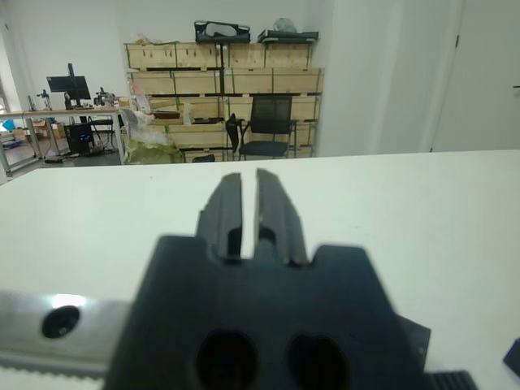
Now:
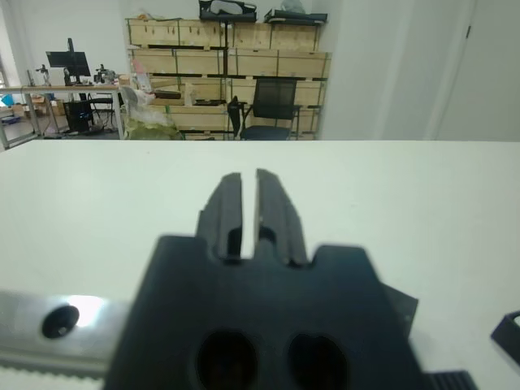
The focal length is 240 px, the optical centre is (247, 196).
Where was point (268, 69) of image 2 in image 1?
[264, 86]
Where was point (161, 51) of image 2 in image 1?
[159, 73]
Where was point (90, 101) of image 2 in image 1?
[91, 123]
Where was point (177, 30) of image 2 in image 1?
[174, 53]
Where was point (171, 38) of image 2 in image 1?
[169, 61]
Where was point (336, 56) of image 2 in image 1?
[329, 71]
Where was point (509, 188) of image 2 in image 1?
[511, 199]
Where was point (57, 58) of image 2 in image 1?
[57, 83]
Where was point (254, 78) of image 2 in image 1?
[251, 95]
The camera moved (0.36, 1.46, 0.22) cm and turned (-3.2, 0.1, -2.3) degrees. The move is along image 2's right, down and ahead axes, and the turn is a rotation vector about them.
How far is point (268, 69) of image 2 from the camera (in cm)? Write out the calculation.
Same point in image 1: (264, 86)
Lens distortion: small
With the camera's turn undone = (264, 86) rotated by (3.2, -0.1, 2.3) degrees = (269, 70)
Disparity in x = 269 - 268 = 1 px, too small to triangulate
Estimated depth: about 252.2 cm
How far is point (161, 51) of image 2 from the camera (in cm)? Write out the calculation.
Same point in image 1: (159, 73)
Lens distortion: small
With the camera's turn undone = (159, 73) rotated by (3.2, -0.1, 2.3) degrees = (161, 52)
Disparity in y = 52 - 51 = 1 px, too small to triangulate
Estimated depth: about 245.4 cm
